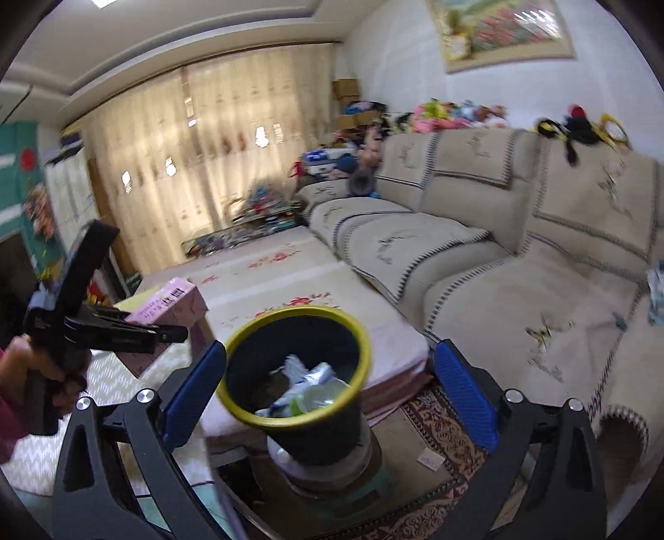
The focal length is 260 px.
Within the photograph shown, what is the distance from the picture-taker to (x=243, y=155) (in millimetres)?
2513

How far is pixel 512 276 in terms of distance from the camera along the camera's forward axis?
69.7cm

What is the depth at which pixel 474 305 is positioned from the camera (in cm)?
65.7

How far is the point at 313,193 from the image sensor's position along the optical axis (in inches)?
82.32

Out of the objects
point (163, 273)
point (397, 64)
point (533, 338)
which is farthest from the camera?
point (163, 273)

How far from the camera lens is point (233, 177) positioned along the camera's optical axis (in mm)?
2593

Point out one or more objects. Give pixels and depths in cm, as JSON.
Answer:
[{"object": "bin", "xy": [299, 366], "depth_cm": 42.5}, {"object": "carton", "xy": [165, 307], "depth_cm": 22.8}]

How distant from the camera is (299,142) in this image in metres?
2.626

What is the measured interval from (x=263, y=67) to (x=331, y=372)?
3.065m

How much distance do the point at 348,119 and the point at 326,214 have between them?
1.206 metres

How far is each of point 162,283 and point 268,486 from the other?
2.043 metres

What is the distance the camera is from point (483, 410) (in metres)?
0.065

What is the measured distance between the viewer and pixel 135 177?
210.1 cm

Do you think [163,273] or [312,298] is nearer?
[312,298]

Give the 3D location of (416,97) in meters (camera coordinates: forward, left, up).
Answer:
(1.665, -0.712, 1.440)

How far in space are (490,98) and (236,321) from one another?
198.8 centimetres

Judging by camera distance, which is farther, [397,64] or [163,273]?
[163,273]

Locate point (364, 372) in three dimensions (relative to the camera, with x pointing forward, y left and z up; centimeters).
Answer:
(29.6, -4.3, -12.4)
